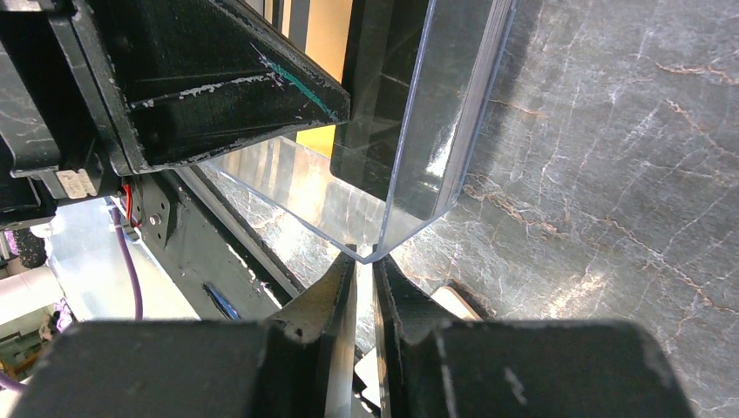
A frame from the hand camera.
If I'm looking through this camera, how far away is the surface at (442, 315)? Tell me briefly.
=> Seen from the camera, the surface at (442, 315) lies at a depth of 80 millimeters.
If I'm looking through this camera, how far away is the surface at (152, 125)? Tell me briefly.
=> Seen from the camera, the surface at (152, 125) lies at a depth of 117 millimeters.
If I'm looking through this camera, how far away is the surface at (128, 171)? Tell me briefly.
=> Seen from the camera, the surface at (128, 171) lies at a depth of 118 millimeters.
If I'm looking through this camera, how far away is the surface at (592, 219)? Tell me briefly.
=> Seen from the camera, the surface at (592, 219) lies at a depth of 137 millimeters.
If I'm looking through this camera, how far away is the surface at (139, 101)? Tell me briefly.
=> Seen from the camera, the surface at (139, 101) lies at a depth of 110 millimeters.
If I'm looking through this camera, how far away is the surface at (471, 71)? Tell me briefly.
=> Seen from the camera, the surface at (471, 71) lies at a depth of 141 millimeters.
